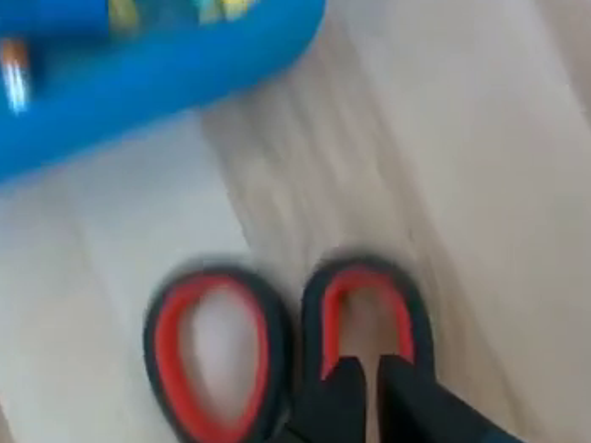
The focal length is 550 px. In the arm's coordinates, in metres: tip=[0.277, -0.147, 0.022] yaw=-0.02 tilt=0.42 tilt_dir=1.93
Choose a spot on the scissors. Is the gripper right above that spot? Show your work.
Scissors: at (280, 357)
Spot straight below the gripper: (378, 363)
Gap right in the image: about -0.023 m
Gap up in the image: about 0.003 m
Image right, in the arm's axes = (cos(yaw), sin(yaw)) = (cos(-0.02), sin(-0.02)) = (1.000, -0.020)
Image up, in the arm's axes = (-sin(yaw), cos(yaw)) = (0.020, 1.000)
Move = gap right * image right + gap up * image up = -0.023 * (1.000, -0.020) + 0.003 * (0.020, 1.000) = (-0.023, 0.003) m
New position = tip + move = (0.277, -0.147) + (-0.023, 0.003) = (0.254, -0.144) m
Length of the move = sqrt((-0.023)^2 + 0.003^2) = 0.023 m
Lined up (within 0.02 m)? 0.023 >= 0.02, so no
